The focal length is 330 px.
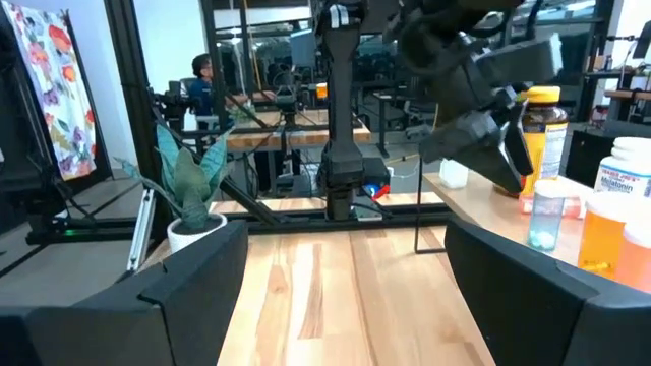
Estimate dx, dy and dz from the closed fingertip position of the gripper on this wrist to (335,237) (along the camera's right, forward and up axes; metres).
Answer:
(0.015, 0.553, -0.093)

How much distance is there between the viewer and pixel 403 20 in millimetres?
318

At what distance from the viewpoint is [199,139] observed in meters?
1.830

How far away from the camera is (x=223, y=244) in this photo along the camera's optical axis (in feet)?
0.281

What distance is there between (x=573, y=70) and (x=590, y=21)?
0.594 metres

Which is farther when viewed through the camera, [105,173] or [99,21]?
[105,173]

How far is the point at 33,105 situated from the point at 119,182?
1.225m

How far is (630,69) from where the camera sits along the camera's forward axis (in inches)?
121.36

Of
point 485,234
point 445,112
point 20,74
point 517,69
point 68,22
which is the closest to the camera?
point 485,234

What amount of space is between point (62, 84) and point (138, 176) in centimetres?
365.6

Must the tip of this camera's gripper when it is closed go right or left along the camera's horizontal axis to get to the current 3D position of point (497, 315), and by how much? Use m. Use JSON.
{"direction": "right", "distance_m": 0.033}

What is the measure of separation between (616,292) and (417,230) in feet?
1.849

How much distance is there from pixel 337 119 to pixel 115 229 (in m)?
0.533

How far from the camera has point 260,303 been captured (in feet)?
1.578

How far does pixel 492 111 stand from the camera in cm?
32.9

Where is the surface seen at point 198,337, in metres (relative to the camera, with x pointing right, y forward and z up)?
(-0.027, 0.073, -0.035)

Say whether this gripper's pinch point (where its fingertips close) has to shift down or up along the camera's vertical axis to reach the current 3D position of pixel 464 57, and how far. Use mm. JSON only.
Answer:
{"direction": "up", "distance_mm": 129}

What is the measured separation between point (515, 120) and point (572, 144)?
3.624 metres

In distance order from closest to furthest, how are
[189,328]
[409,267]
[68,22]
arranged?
[189,328] → [409,267] → [68,22]

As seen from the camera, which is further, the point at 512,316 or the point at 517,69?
the point at 517,69

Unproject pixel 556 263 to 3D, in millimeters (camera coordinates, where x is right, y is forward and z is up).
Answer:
(53, 74, -19)

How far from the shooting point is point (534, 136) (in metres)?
0.406

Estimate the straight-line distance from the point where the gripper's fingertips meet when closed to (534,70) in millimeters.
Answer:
249

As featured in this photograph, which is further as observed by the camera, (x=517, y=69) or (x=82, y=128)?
(x=82, y=128)

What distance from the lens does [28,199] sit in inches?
25.79

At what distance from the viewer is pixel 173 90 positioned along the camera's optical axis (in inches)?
70.85

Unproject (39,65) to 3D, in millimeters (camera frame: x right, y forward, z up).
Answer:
(-2563, 2971, 1049)
